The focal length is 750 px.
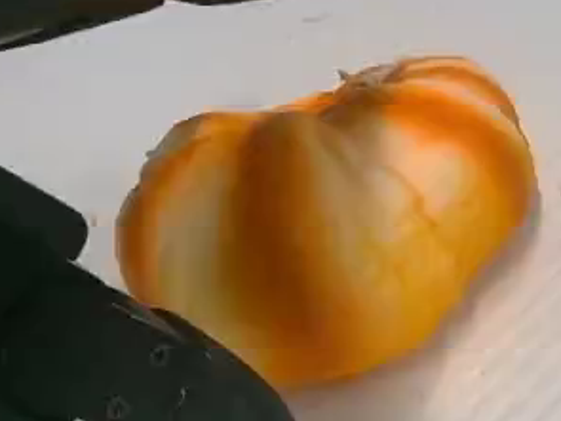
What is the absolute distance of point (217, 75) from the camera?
0.292 m

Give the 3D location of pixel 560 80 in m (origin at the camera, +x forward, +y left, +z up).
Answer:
(0.229, -0.083, 0.039)

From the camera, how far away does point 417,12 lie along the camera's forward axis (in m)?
0.280

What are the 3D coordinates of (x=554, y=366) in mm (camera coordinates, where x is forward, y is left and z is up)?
(168, -58, -33)

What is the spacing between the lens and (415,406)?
6.74 inches

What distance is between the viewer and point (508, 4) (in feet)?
0.867

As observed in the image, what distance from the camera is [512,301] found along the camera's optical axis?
18.2cm

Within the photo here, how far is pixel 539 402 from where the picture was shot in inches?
6.42

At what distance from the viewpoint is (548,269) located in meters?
0.185

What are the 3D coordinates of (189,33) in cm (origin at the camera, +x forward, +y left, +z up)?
(32.3, 4.0, 7.8)

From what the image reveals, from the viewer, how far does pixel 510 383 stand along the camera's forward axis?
0.552ft

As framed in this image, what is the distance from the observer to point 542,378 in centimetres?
16.7
